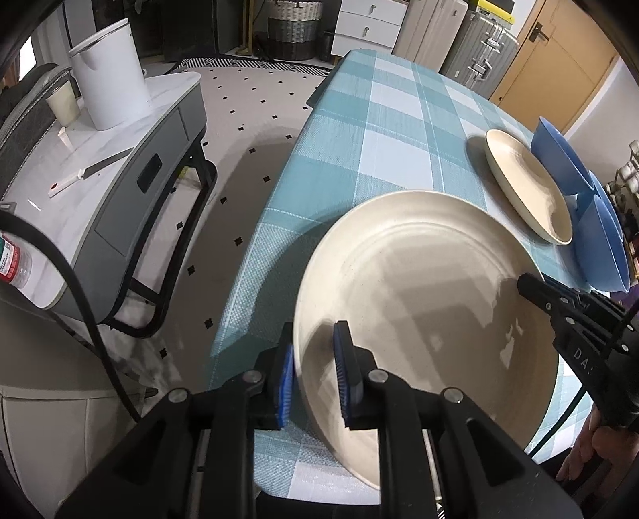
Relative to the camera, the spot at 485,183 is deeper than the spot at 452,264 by 3 inches.
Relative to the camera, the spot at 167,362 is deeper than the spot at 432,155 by 10 inches.
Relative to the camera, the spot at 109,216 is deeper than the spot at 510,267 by 5 inches.
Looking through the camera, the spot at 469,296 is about 6 inches away.
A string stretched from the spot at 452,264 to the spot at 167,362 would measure 24 inches.
